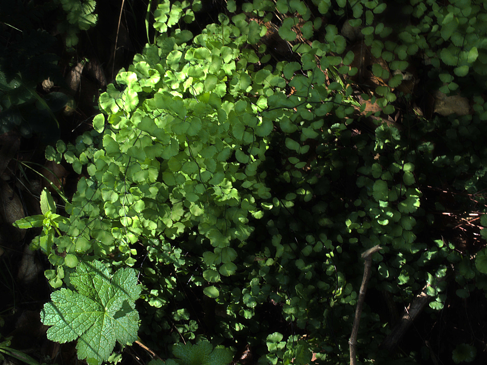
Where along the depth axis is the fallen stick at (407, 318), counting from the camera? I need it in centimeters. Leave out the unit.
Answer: 35.0
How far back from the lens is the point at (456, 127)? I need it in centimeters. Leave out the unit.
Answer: 32.6
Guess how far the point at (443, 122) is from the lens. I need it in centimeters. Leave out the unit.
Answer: 33.4
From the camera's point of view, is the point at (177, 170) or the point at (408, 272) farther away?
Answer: point at (408, 272)
